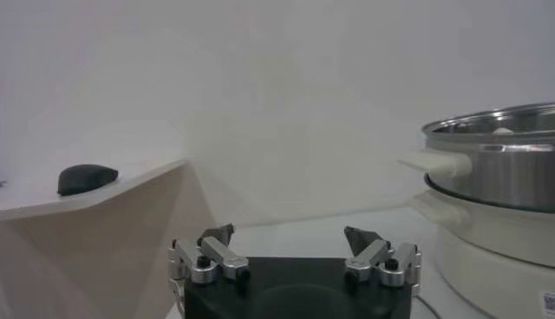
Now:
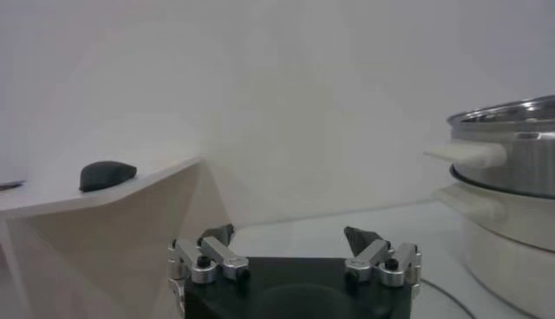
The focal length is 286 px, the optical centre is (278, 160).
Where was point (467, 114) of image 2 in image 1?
[442, 123]
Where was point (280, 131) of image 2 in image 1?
[265, 134]
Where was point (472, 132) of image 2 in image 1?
[442, 142]
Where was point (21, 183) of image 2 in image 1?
[3, 184]
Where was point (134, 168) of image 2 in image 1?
[116, 171]
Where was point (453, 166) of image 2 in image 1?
[427, 174]
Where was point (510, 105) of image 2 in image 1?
[482, 114]
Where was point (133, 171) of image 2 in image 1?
[115, 174]
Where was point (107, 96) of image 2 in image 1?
[90, 97]
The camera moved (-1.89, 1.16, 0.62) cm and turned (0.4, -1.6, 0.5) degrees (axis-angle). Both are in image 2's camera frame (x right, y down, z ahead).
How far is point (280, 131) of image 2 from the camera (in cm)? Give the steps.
Match in image 1: (265, 134)
Lens distortion: small
Corrected for the turn = (265, 134) rotated by (-0.4, 1.6, -0.5) degrees = (273, 136)
Parallax in x = 273 - 280 = -7 px, too small to triangulate
Depth ≈ 69.5 cm
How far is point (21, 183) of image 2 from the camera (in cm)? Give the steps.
Match in image 1: (3, 184)
Lens distortion: small
Corrected for the turn = (3, 184) rotated by (-0.4, 1.6, -0.5) degrees = (18, 188)
Parallax in y = 188 - 183 = 5 px, too small to triangulate
Depth ≈ 80.9 cm
